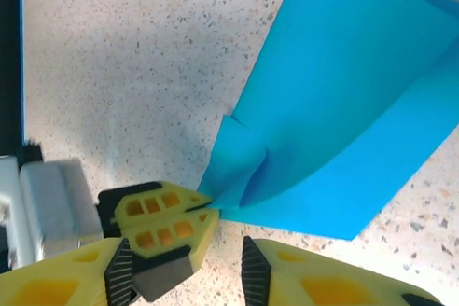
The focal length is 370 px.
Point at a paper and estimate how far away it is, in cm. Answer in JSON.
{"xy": [363, 79], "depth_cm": 15.1}
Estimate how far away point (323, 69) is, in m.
0.17
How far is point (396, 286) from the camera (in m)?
0.06
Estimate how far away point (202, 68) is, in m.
0.24
